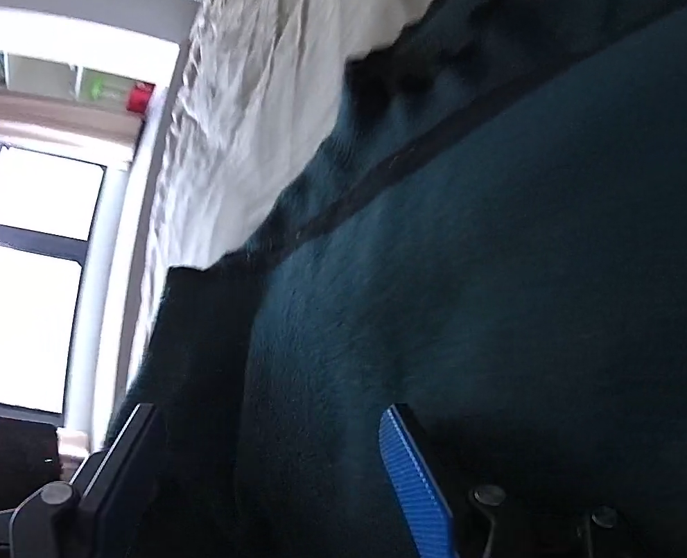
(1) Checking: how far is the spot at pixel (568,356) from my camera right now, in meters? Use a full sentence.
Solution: From the lens, the spot at pixel (568,356) is about 0.099 meters away.
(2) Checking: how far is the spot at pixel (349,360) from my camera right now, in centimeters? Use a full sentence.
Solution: The distance between the lens and the spot at pixel (349,360) is 17.1 centimeters.
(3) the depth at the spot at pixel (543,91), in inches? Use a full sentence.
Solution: Measured from the camera, the spot at pixel (543,91) is 4.7 inches away.
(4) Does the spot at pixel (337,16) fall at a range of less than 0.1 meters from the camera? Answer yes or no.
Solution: No
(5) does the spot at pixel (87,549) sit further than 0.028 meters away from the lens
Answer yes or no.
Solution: Yes
